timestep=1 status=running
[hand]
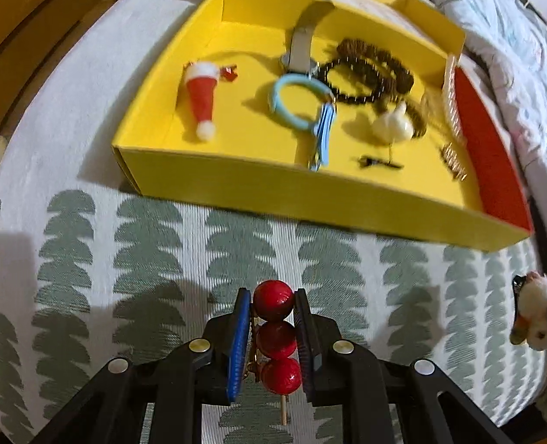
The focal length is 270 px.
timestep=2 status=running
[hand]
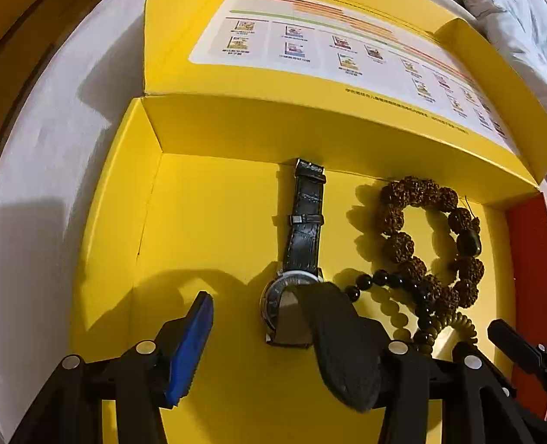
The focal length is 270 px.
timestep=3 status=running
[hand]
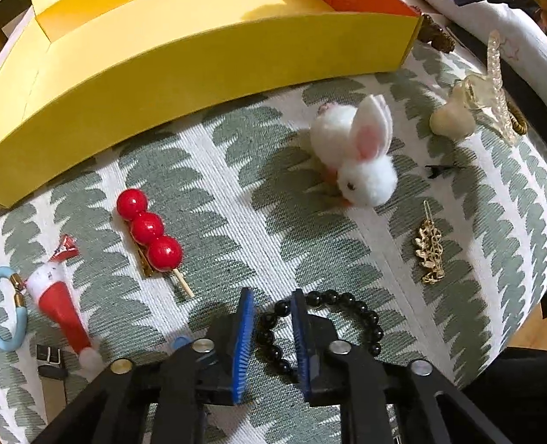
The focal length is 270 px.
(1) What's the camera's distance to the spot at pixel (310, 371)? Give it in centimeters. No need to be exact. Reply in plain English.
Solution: Depth: 7 cm.
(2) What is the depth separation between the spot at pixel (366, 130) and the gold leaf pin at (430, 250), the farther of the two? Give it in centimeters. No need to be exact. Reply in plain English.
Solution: Something like 4 cm.
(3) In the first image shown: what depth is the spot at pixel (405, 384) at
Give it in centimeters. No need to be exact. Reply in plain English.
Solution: It's about 6 cm away.
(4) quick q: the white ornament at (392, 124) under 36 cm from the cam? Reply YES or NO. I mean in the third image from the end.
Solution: YES
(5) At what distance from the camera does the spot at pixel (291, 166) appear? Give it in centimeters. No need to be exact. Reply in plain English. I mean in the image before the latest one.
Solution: Somewhere near 17 cm.
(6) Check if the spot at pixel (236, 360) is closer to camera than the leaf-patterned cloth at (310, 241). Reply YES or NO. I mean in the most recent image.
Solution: YES
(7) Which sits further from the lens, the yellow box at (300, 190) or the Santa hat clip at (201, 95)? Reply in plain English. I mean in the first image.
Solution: The Santa hat clip is deeper.
